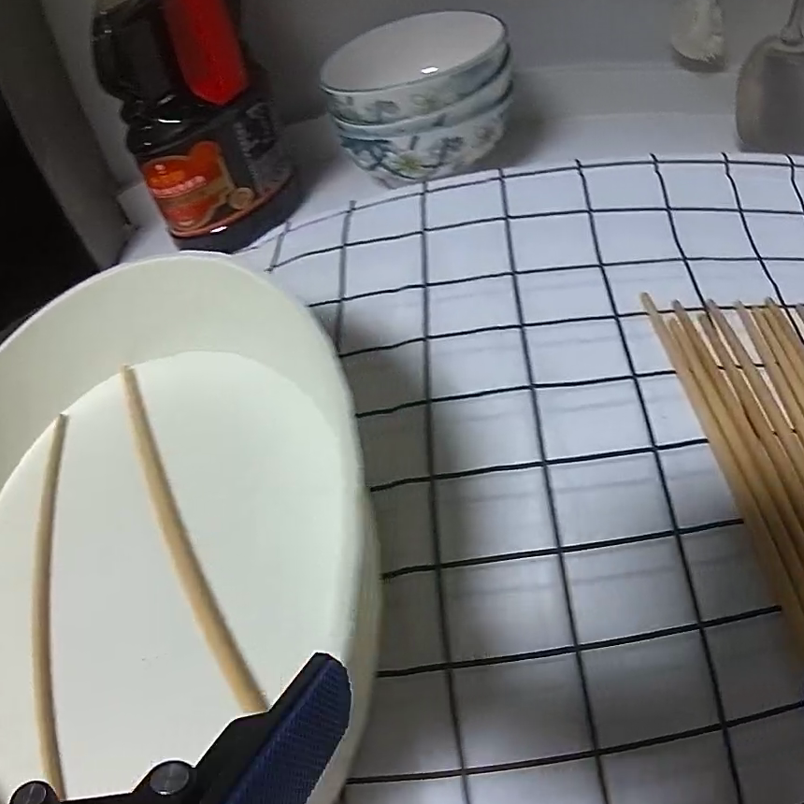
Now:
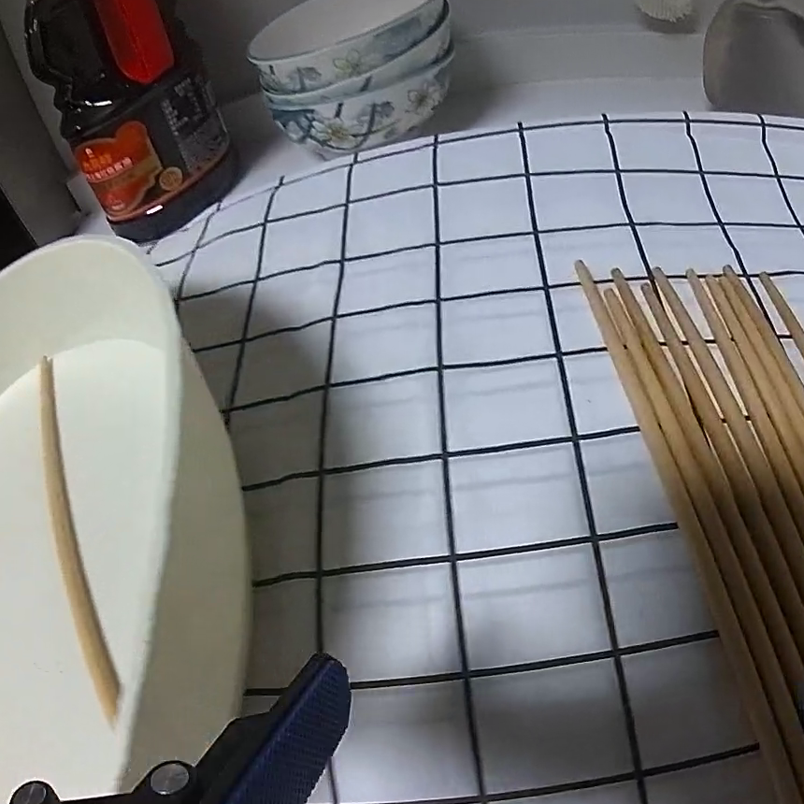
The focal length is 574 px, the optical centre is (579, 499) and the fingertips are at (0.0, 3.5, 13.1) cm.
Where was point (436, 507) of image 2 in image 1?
[541, 507]
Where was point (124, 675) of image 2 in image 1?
[252, 659]
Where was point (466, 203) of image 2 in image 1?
[536, 235]
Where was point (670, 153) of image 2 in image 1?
[713, 193]
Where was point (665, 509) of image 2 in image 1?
[732, 507]
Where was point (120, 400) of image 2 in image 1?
[220, 408]
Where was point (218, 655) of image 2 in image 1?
[363, 639]
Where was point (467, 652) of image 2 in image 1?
[577, 629]
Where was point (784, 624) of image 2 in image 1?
out of view
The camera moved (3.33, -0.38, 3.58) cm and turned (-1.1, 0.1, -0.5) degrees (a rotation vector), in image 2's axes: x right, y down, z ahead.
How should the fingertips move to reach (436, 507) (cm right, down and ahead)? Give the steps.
Match in image 1: (541, 507)
Lens distortion: small
Without the rotation = (541, 507) rotated by (1.1, -0.1, 0.5) degrees = (540, 496)
Shift in x = 540 - 436 = 104 px
Pixels from centre = 540 - 579 = -39 px
Depth = (focal length × move right - pixels from centre × move ahead) / shift = (574 × 3.33 - (-39) × 3.58) / 104 = (1911.42 - (-139.62)) / 104 = 2051.04 / 104 = 19.7 cm
Right of the camera = (x - centre x) × depth / focal length = (436 - 579) × 19.7 / 574 = -4.9 cm
Down from the camera = (y - centre y) × depth / focal length = (507 - 499) × 19.7 / 574 = 0.3 cm
From the fingertips = (right, down, depth) - fingertips = (-4.9, 0.3, 19.7) - (0.0, 3.5, 13.1) = (-4.9, -3.2, 6.6) cm
Would the fingertips close on that exact spot? no
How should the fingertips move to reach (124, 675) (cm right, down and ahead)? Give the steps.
Match in image 1: (252, 659)
Lens distortion: too large to triangulate
Depth by eye ≈ 13.7 cm
Right of the camera ≈ -14.9 cm
Down from the camera ≈ 5.7 cm
From the fingertips = (right, down, depth) - fingertips = (-14.9, 5.7, 13.7) - (0.0, 3.5, 13.1) = (-14.9, 2.2, 0.6) cm
Would the fingertips close on that exact spot? no
